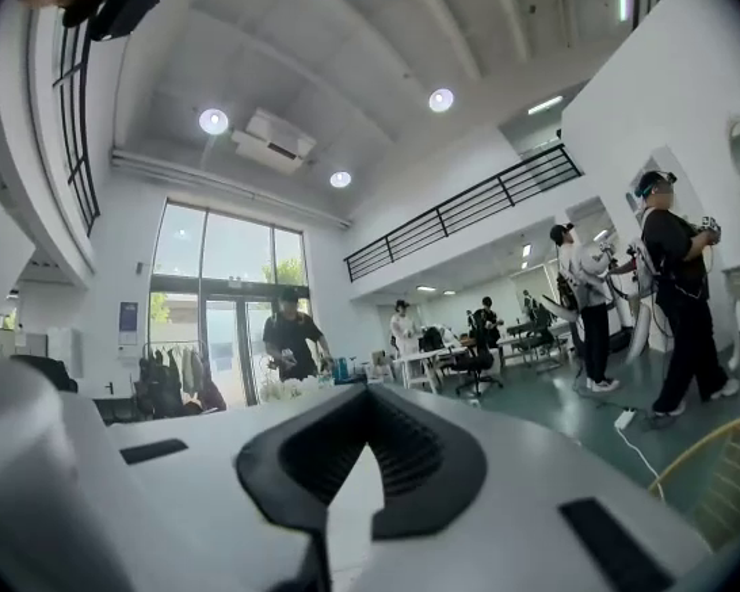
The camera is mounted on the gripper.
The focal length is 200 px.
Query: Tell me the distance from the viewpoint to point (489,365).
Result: 2.46 meters
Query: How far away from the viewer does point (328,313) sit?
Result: 5.20 meters
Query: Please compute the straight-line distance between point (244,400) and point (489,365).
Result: 4.22 meters
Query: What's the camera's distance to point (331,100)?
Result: 3.33 meters
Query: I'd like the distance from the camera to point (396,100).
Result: 3.57 meters
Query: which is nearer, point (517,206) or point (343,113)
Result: point (517,206)
